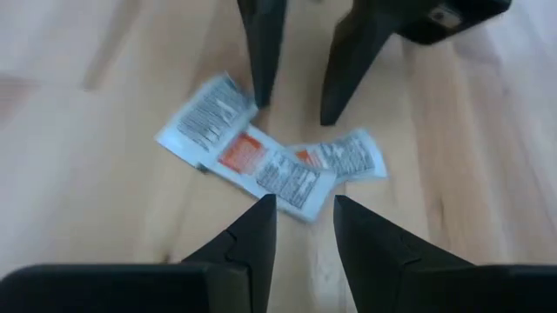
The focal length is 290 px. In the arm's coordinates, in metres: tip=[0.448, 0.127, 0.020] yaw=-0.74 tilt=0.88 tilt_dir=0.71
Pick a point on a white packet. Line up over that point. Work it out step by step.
White packet: pixel (207, 123)
Where the gripper would land: (294, 222)
Gap right in the image ≈ -0.044 m
Gap up in the image ≈ 0.047 m
Image right, in the arm's axes = (cos(yaw), sin(yaw)) = (cos(-0.74), sin(-0.74)) = (0.738, -0.674)
Image up, in the arm's axes = (-sin(yaw), cos(yaw)) = (0.674, 0.738)
Move = gap right × image right + gap up × image up = -0.044 × (0.738, -0.674) + 0.047 × (0.674, 0.738) = (-0.001, 0.064) m
New position = tip + move = (0.448, 0.127) + (-0.001, 0.064) = (0.447, 0.191) m
Distance to move = √((-0.001)² + 0.064²) = 0.064 m
Lined up to begin with (within 0.02 m)? 0.064 ≥ 0.02, so no
